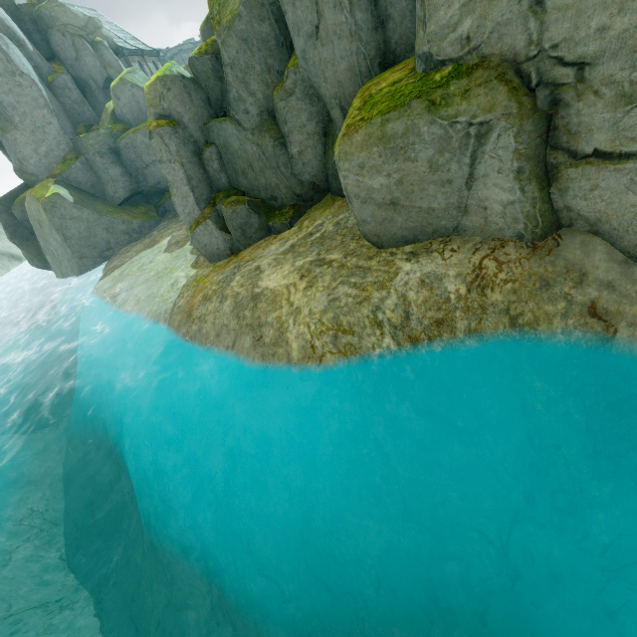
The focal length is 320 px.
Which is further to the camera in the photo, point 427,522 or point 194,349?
point 194,349

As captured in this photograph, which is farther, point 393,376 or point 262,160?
point 262,160

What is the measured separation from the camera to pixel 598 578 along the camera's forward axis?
4844 mm

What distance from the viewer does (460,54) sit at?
16.6ft

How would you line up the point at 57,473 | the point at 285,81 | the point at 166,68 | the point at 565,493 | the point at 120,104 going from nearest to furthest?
the point at 565,493, the point at 285,81, the point at 166,68, the point at 57,473, the point at 120,104

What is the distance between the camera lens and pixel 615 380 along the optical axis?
4.84 metres

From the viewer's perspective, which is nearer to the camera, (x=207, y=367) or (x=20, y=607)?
(x=207, y=367)

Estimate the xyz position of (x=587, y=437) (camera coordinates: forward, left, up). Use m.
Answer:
(5.10, -4.31, -1.91)

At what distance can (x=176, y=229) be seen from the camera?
2102 cm

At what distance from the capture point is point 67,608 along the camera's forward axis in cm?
1096

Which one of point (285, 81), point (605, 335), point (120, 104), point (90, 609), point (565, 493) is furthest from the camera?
point (120, 104)

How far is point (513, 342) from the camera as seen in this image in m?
5.59

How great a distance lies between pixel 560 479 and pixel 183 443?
8500mm

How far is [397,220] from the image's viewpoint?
6.50 metres

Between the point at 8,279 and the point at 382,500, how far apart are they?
5652cm

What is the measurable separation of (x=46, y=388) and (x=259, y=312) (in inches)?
941

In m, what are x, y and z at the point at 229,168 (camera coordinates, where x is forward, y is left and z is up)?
(11.17, 3.12, 5.25)

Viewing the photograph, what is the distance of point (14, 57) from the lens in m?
20.7

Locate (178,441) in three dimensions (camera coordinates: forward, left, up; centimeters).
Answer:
(887, 389, -342)

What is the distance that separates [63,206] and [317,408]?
24075 mm

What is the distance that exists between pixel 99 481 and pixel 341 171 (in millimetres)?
17309

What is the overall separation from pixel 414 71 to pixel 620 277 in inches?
194

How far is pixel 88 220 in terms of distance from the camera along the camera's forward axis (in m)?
22.0
